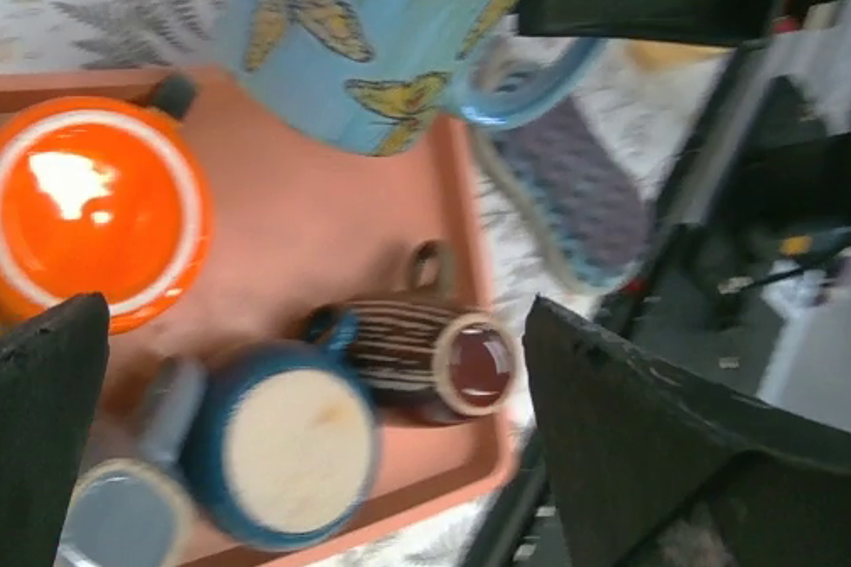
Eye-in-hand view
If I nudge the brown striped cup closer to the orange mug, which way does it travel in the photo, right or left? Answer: left
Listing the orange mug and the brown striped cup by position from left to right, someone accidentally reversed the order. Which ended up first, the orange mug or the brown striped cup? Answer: the brown striped cup
